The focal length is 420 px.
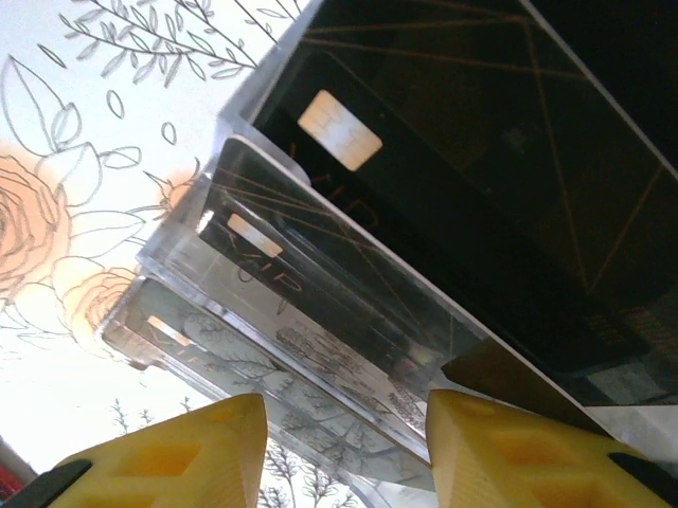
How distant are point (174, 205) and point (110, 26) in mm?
51

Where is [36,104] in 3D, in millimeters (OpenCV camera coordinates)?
(-82, -40, 109)

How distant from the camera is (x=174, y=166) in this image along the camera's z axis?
0.388ft

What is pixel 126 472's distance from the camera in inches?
2.42

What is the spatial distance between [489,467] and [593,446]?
0.062ft

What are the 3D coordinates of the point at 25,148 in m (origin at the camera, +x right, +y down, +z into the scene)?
(-0.085, -0.028, 0.109)

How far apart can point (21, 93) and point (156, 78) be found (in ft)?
0.111

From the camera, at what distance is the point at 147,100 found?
115 millimetres

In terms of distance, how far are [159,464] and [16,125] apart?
0.097 metres

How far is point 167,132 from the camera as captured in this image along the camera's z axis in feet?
0.384

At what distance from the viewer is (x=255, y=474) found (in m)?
0.084

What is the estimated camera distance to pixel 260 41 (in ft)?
0.396

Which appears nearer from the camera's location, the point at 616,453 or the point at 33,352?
the point at 616,453

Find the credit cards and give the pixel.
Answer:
(477,181)

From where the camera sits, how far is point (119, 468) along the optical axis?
62 mm

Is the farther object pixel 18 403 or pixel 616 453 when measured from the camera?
pixel 18 403

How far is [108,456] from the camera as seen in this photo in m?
0.065
